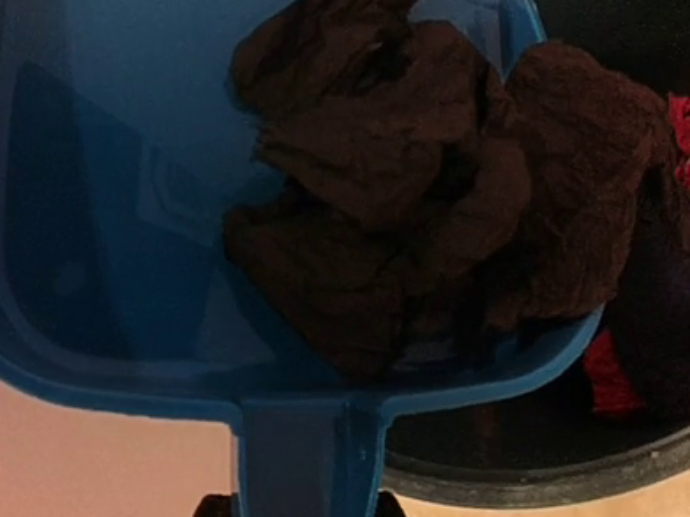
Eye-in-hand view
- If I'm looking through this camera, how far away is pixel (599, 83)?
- 0.100 m
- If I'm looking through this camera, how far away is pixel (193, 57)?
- 0.113 m
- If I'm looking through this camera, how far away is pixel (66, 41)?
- 0.105 m
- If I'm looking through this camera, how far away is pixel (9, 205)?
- 0.098 m
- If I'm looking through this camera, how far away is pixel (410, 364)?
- 0.106 m
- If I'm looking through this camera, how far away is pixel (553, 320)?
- 0.105 m
